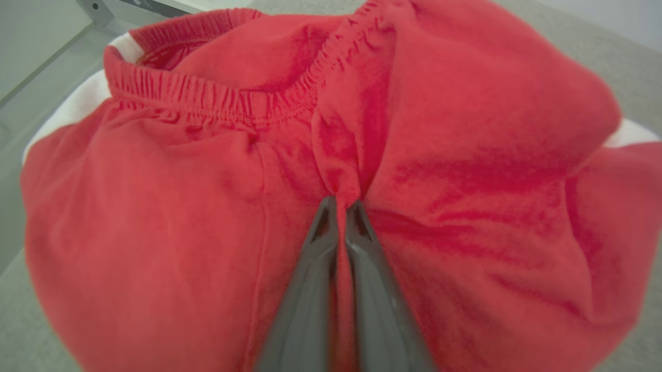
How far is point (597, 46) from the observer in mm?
145

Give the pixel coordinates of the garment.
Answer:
(196, 217)
